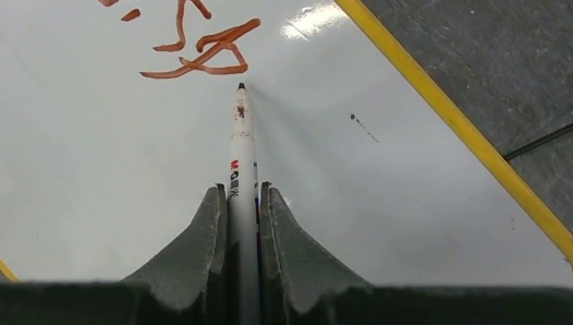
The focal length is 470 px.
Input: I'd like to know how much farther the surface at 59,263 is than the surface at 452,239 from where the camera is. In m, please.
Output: 0.087 meters
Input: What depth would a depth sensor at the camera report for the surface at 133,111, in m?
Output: 0.216 meters
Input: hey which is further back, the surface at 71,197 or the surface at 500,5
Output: the surface at 500,5
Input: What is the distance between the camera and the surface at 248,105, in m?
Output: 0.180 meters
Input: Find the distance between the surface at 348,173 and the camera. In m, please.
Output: 0.193 meters
